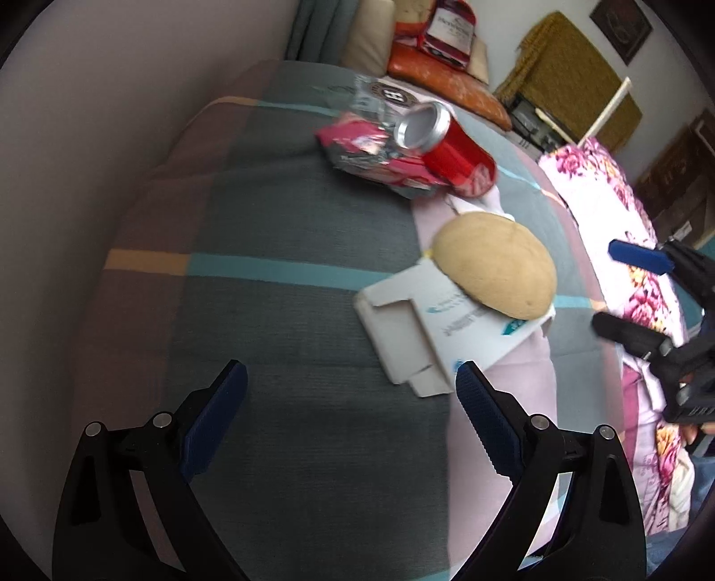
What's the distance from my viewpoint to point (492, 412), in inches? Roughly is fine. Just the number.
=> 3
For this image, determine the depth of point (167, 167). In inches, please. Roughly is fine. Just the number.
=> 6
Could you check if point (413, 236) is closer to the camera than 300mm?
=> yes
